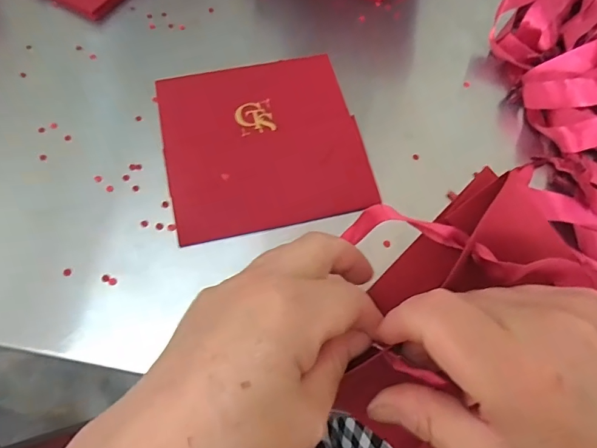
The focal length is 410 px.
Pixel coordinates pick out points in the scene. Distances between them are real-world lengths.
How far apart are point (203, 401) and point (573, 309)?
0.14 m

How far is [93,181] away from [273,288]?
0.19m

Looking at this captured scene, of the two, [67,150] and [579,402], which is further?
[67,150]

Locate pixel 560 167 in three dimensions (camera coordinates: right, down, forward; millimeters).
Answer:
(193, -41, 305)

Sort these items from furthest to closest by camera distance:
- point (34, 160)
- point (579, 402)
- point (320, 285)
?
point (34, 160)
point (320, 285)
point (579, 402)

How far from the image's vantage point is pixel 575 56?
12.67 inches

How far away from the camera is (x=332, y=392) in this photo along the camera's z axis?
6.79 inches

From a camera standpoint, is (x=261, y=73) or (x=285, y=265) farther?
(x=261, y=73)

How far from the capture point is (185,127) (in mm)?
301

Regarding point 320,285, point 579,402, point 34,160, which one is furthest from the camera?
point 34,160

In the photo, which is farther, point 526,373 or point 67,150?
point 67,150

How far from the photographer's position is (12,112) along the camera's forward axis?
1.028 feet

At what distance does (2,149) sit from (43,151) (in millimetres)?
27

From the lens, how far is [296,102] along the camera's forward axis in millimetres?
318

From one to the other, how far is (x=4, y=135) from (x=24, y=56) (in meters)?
0.08

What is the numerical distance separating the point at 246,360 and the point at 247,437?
26mm

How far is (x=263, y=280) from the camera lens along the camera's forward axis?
0.551 ft

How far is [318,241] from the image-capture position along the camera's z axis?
7.61 inches

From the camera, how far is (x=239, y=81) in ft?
1.08

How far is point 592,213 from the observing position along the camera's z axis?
27.2cm

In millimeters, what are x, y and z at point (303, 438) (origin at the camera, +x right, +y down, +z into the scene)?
(2, 81, 156)

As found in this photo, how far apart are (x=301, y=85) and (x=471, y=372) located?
0.25m

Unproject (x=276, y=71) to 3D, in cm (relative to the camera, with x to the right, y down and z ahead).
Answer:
(-1.7, -12.2, 33.4)
